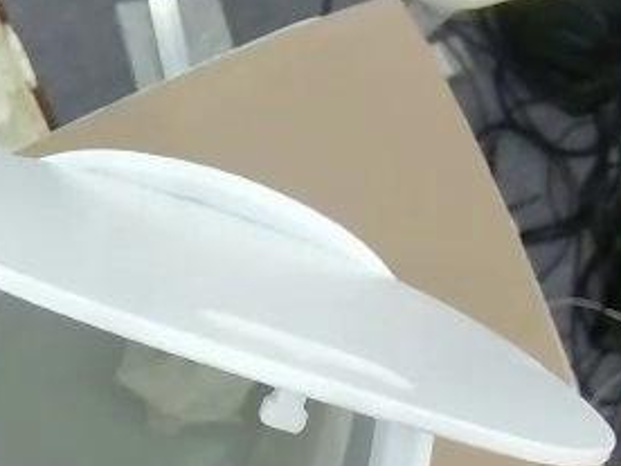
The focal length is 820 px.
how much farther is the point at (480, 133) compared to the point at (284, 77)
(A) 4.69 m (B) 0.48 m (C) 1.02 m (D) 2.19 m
(C) 1.02 m
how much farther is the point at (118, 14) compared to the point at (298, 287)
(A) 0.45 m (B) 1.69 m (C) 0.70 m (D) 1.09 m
(D) 1.09 m
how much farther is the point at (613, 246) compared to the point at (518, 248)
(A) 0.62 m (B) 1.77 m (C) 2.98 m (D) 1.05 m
(D) 1.05 m
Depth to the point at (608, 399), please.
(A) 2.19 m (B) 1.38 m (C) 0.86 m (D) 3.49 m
(B) 1.38 m
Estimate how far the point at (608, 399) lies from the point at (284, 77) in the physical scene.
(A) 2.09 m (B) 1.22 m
(B) 1.22 m
